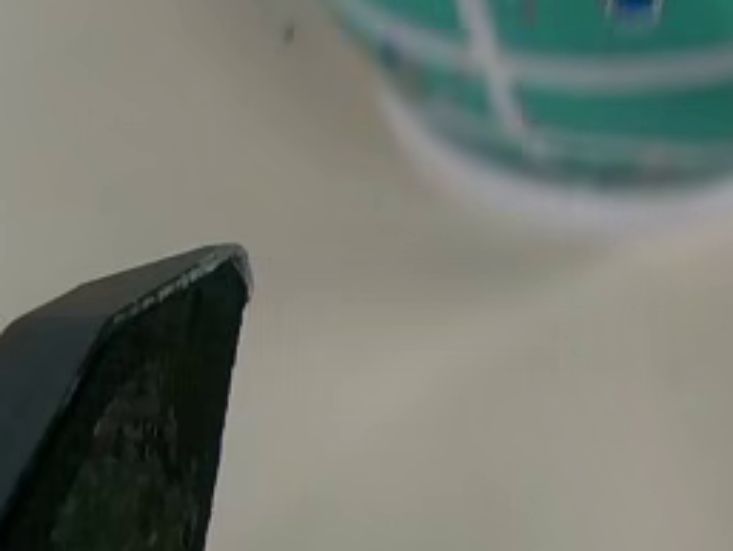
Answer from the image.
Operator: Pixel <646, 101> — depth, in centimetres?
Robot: roughly 17.8 centimetres
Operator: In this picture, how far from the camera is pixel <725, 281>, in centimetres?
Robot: roughly 24.0 centimetres
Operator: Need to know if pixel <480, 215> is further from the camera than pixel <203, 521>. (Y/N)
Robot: Y
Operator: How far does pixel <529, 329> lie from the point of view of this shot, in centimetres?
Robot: roughly 23.0 centimetres
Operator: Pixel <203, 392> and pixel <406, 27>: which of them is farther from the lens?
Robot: pixel <406, 27>
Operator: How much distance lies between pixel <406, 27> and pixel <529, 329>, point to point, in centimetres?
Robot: roughly 7.4 centimetres
